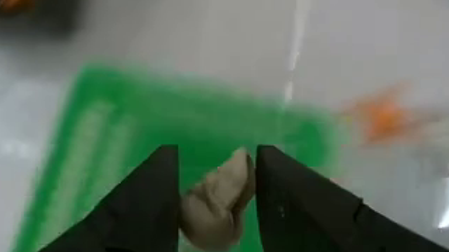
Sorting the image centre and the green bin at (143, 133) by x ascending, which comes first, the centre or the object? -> the object
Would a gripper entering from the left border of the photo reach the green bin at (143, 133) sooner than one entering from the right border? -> yes
